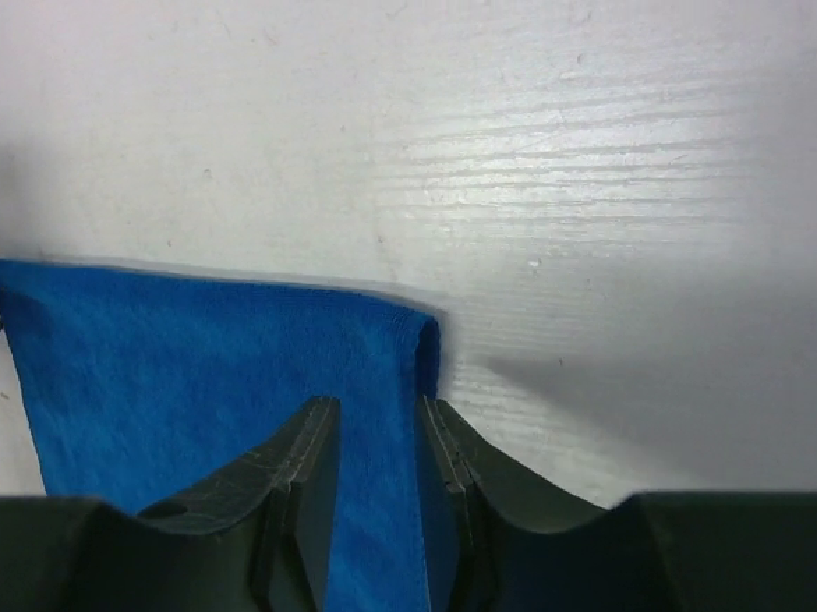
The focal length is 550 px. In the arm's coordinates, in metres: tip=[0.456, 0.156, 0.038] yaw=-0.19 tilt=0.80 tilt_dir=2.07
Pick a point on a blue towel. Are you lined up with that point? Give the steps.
Blue towel: pixel (155, 377)
Where the gripper would land if lowered vertically: (418, 371)
Gap right in the picture ≈ -0.138 m
Gap up in the picture ≈ -0.033 m
Picture right, in the arm's axes = (cos(yaw), sin(yaw)) = (cos(-0.19), sin(-0.19)) = (0.982, -0.189)
Picture up, in the arm's axes = (-sin(yaw), cos(yaw)) = (0.189, 0.982)
Move = gap right * picture right + gap up * picture up = -0.138 * (0.982, -0.189) + (-0.033) * (0.189, 0.982) = (-0.142, -0.006) m
Goal = tip + move = (0.456, 0.156) + (-0.142, -0.006) = (0.314, 0.150) m
Distance to move = sqrt((-0.142)^2 + (-0.006)^2) = 0.142 m
Lined up (within 0.02 m)? 0.142 >= 0.02, so no
